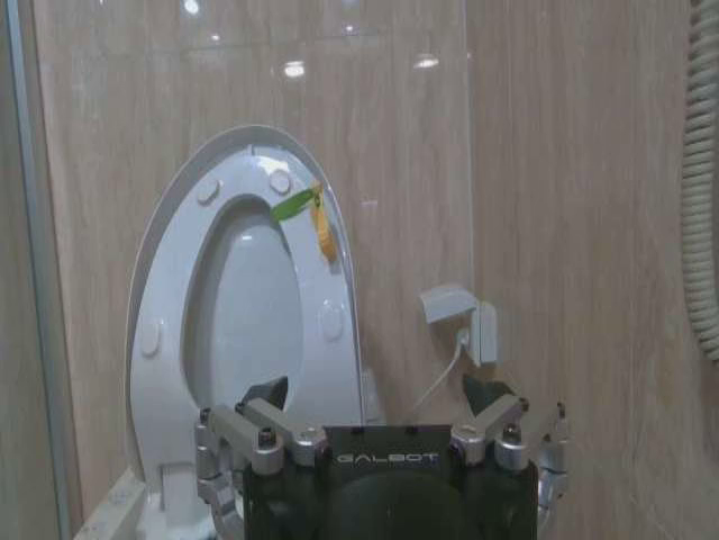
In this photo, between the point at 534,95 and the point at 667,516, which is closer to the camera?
the point at 667,516

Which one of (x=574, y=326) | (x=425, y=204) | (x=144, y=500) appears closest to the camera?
(x=574, y=326)

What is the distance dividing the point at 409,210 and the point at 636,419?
0.561m

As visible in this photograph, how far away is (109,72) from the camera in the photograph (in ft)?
2.917

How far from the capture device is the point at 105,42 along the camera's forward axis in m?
0.883

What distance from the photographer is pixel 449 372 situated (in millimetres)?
838

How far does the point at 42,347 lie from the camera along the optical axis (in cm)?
88.3

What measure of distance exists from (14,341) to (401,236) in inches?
36.09

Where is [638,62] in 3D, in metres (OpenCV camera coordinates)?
(0.269, -0.155, 0.352)

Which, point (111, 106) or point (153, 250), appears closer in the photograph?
point (153, 250)

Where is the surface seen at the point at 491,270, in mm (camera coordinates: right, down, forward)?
(276, -7, 778)

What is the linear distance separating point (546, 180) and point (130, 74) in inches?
37.38

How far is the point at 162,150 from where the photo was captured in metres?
0.902

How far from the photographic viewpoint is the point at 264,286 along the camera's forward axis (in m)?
0.647

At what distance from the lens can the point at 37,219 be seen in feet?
2.898

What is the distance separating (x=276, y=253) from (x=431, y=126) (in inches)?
17.46

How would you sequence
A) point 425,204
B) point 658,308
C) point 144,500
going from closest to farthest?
point 658,308 < point 144,500 < point 425,204

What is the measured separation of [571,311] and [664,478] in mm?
186

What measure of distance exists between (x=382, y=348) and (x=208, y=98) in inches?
24.54

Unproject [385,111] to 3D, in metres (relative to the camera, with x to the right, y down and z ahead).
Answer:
(0.055, -0.290, 0.866)

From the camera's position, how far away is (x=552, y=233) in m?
0.533

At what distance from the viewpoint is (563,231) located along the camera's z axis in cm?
50.3

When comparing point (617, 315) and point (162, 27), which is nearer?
point (617, 315)
